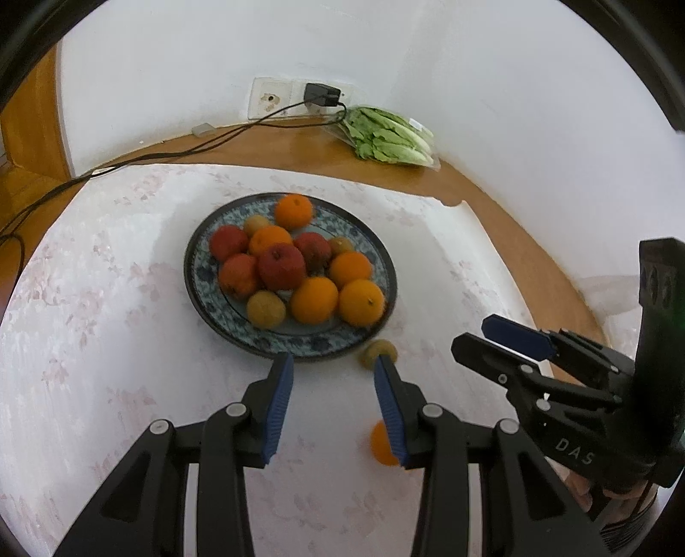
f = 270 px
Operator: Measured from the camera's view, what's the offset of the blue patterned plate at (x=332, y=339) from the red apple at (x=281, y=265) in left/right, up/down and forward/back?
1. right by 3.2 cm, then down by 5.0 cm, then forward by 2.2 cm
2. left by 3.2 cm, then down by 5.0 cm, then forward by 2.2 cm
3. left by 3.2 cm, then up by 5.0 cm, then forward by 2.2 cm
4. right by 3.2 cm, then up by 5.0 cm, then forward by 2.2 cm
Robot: 1.
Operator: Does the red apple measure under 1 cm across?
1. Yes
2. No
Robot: 2.
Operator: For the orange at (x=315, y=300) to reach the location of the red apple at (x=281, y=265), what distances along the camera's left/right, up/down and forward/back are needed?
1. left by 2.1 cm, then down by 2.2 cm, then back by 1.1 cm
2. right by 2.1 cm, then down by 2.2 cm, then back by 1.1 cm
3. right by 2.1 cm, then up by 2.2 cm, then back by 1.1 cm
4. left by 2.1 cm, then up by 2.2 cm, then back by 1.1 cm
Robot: 4.
